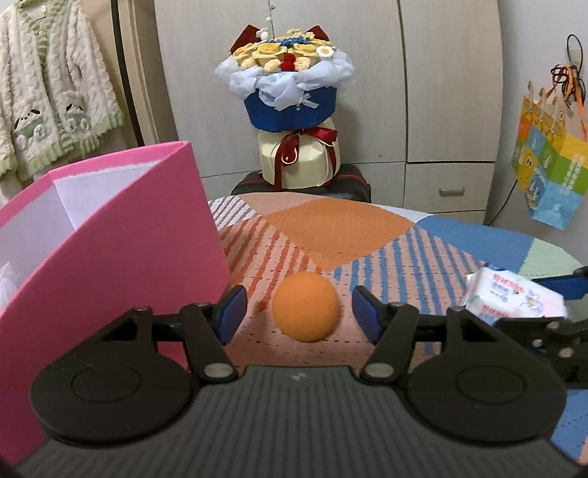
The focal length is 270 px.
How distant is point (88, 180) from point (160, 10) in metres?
0.75

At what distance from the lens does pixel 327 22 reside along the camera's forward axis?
57.5 centimetres

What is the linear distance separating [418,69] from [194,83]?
0.64m

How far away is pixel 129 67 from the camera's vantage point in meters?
0.74

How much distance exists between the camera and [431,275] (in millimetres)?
195

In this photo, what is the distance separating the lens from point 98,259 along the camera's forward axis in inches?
3.40

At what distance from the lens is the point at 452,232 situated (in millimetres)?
244

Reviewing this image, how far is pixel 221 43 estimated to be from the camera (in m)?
0.62

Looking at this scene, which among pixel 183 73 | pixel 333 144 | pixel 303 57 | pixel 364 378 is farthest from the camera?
pixel 183 73

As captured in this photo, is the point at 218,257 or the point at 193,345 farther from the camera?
the point at 218,257

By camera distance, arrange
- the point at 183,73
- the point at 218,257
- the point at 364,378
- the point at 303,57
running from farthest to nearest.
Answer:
the point at 183,73
the point at 303,57
the point at 218,257
the point at 364,378

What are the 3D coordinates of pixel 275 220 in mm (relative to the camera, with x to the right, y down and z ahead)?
(-23, -6, 287)

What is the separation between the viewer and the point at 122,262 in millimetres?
100

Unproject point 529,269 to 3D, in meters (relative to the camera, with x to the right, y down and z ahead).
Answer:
(0.210, 0.039, 0.179)

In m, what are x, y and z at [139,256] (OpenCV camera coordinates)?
(-0.072, 0.014, 0.110)

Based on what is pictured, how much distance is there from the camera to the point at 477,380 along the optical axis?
4.8 centimetres

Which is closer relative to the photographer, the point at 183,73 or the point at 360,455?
the point at 360,455

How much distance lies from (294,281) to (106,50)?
1.12 meters

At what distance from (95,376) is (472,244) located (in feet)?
0.92

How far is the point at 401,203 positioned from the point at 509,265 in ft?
2.27

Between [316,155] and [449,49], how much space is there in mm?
522

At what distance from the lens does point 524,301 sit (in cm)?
12.8

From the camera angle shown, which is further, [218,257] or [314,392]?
[218,257]
